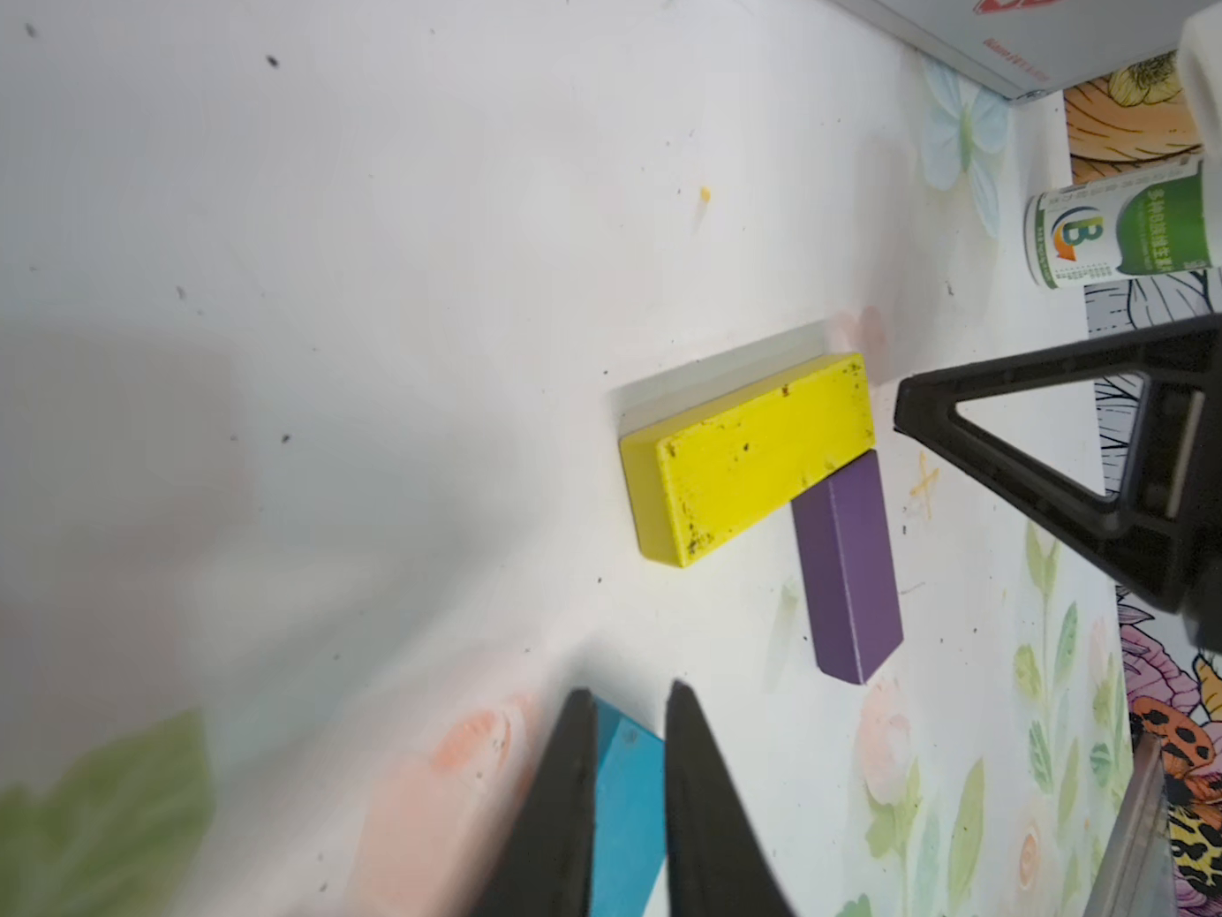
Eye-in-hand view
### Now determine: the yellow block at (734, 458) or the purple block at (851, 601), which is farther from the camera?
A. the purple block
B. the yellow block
A.

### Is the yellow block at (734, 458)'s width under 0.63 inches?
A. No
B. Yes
A.

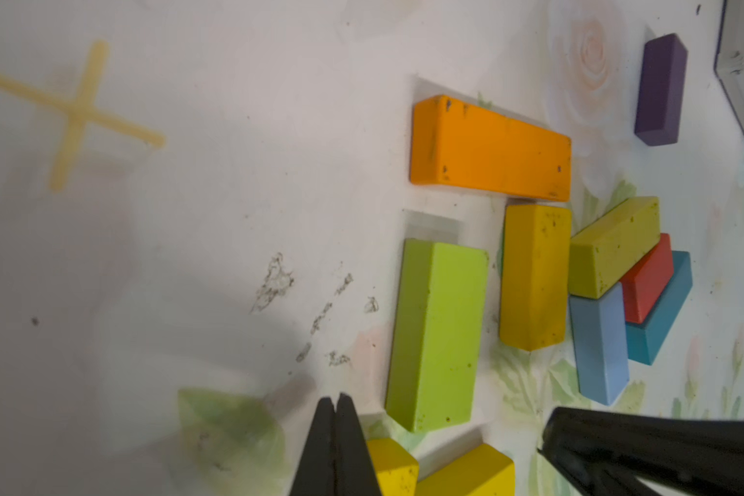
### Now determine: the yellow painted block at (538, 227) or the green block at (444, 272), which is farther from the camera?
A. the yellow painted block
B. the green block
A.

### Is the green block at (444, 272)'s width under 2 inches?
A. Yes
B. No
A.

